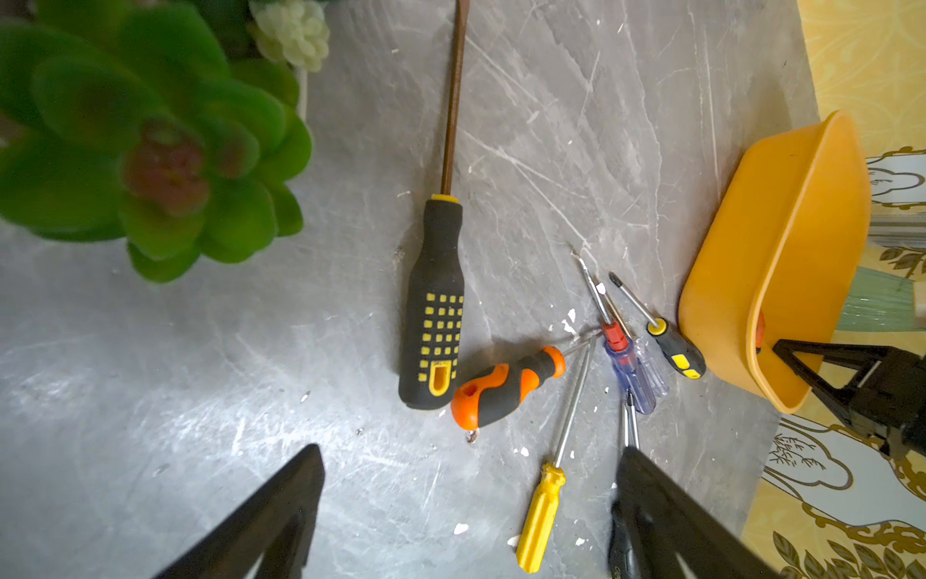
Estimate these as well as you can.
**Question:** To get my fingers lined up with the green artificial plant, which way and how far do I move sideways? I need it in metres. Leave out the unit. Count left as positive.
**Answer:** +0.061

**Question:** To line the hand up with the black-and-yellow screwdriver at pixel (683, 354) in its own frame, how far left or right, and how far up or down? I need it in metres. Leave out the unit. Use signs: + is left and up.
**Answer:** [-0.197, -0.100]

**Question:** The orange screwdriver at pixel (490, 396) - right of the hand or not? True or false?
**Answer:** true

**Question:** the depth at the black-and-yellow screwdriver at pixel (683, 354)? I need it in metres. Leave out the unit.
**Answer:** 0.293

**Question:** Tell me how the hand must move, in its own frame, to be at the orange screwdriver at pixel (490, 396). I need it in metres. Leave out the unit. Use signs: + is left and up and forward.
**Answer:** [-0.013, -0.040, +0.064]

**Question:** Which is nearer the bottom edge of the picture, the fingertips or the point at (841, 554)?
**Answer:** the point at (841, 554)

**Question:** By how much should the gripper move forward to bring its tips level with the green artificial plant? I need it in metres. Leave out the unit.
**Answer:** 0.007

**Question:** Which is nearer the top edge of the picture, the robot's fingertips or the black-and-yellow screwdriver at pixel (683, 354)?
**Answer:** the black-and-yellow screwdriver at pixel (683, 354)

